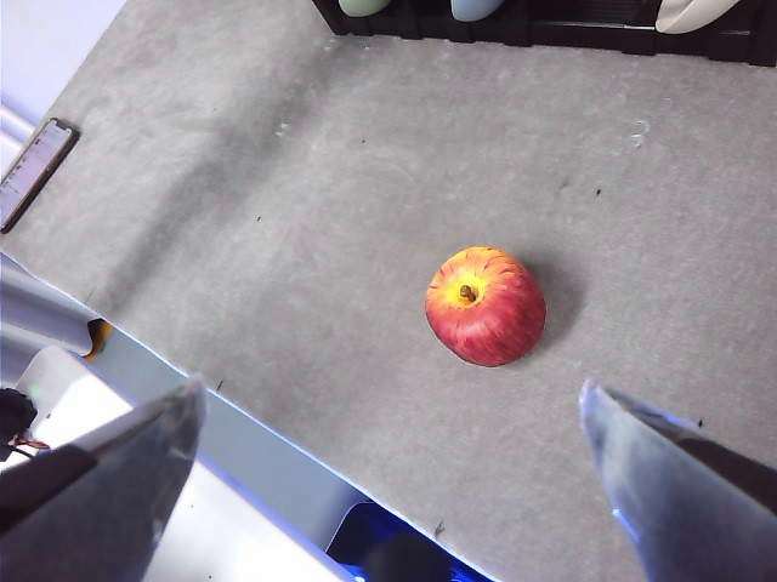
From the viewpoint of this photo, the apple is 31.7 cm away.
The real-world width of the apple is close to 7.5 cm.
